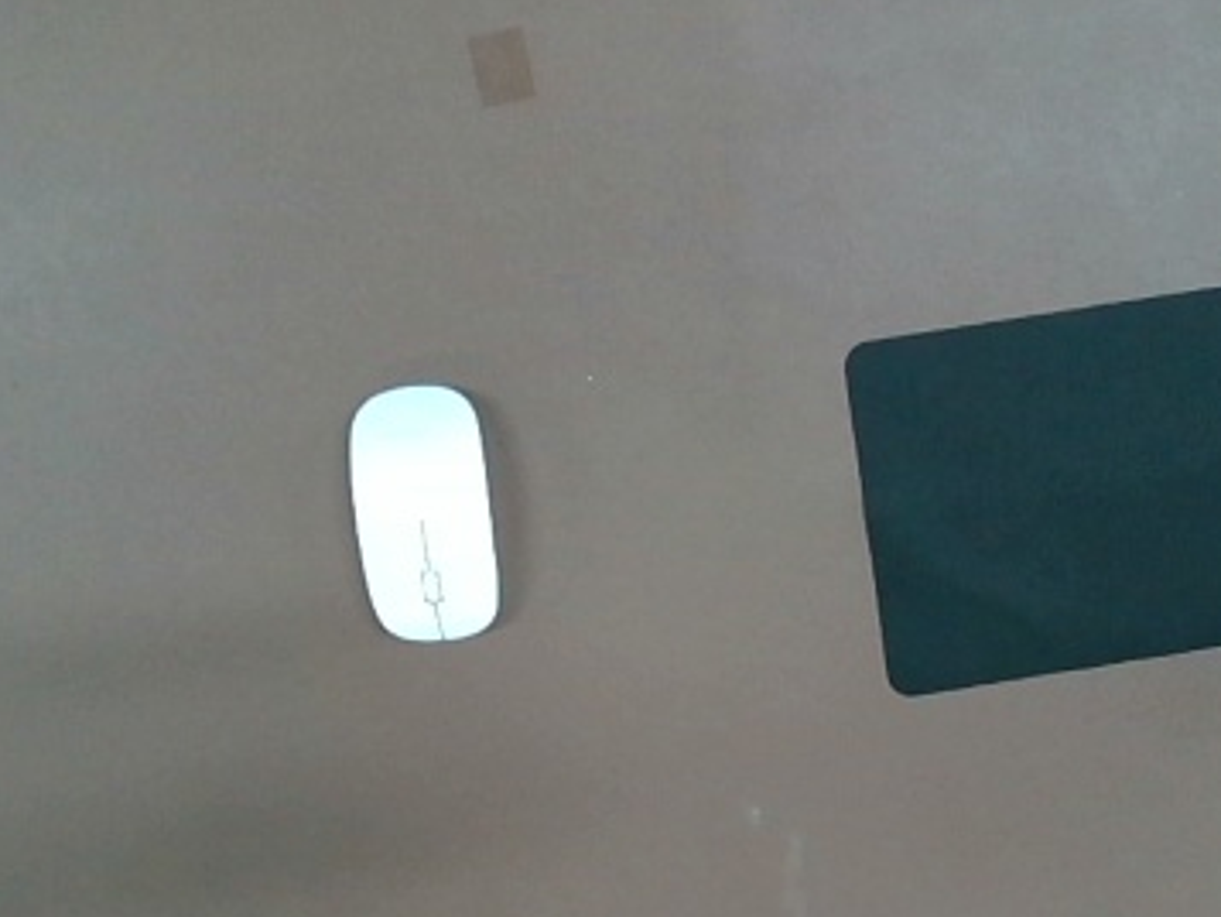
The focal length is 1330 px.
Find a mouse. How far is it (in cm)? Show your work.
Location: (425, 514)
Edge pixels: (408, 386), (437, 641)
Size in pixels = √((437 - 408)² + (641 - 386)²) = 257 px
Physical size ≈ 11.3 cm
Distance from the camera = focal length × physical size / size in pixels = 1330 × 11.3 / 257 = 58.5 cm
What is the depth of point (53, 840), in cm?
60.4
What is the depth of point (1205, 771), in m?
0.62
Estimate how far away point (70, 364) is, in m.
0.57
